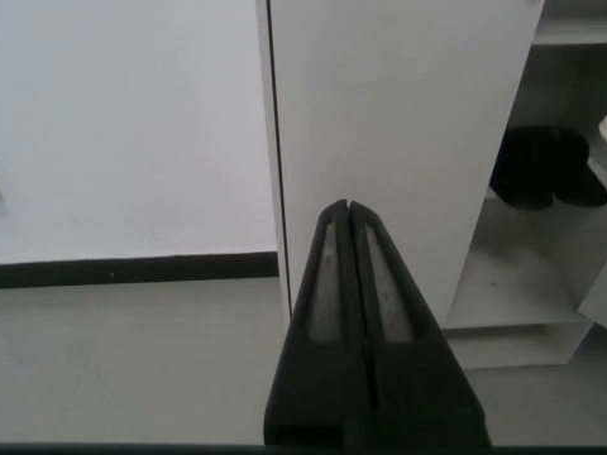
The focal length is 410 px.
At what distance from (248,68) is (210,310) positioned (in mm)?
445

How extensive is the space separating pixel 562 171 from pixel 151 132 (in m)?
0.60

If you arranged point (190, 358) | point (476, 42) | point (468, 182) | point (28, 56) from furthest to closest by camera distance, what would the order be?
point (190, 358) > point (28, 56) > point (468, 182) > point (476, 42)

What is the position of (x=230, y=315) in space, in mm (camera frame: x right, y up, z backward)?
(-138, -166, -790)

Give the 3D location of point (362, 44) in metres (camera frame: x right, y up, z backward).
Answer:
(0.048, 0.150, -0.341)

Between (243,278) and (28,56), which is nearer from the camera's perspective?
(28,56)

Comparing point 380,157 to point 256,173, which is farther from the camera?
point 256,173

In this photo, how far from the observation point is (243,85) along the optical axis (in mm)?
617

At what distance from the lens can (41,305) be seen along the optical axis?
823 mm

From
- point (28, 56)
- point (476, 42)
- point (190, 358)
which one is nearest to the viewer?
point (476, 42)

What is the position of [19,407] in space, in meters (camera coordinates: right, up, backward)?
(-0.457, -0.290, -0.673)

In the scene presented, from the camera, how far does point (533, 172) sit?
539 millimetres

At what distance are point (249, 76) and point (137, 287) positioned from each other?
0.49 meters

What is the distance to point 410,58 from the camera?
352 millimetres

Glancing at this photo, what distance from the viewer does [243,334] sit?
0.76 m

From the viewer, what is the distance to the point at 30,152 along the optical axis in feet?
2.22

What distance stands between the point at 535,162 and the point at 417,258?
0.22 m

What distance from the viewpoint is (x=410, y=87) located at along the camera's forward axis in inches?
14.50

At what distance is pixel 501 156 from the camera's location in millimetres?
563

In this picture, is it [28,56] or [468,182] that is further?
[28,56]

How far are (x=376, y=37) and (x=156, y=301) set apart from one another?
0.66 metres

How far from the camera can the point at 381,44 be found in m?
0.34

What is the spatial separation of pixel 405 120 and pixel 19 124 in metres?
0.59
